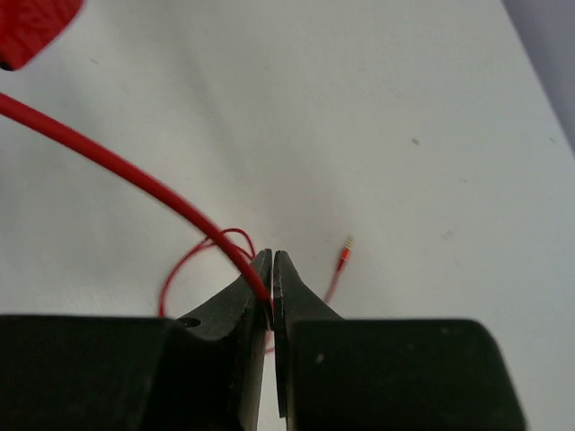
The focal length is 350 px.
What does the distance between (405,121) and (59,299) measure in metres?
0.39

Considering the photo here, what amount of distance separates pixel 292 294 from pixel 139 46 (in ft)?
1.14

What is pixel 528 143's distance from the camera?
0.43 metres

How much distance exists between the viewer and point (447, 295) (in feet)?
1.23

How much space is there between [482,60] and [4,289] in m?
0.56

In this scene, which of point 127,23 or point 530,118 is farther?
point 530,118

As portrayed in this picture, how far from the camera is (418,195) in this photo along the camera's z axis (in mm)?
385

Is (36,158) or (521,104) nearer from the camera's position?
(36,158)

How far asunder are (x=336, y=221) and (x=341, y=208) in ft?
0.05

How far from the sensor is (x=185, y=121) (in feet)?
1.12

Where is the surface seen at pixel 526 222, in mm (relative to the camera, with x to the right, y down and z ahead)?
(281, 2, 411)

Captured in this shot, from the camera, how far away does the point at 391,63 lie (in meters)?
0.40

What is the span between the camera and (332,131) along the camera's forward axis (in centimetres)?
37.5

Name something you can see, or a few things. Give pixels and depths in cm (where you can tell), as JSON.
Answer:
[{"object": "cable", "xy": [135, 175]}, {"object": "plug", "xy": [345, 253], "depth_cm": 35.5}]

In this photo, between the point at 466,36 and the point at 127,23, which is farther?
the point at 466,36

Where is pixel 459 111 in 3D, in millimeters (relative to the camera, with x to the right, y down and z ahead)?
(204, -129, 414)

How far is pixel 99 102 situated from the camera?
12.90 inches

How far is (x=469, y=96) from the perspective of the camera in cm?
42.0
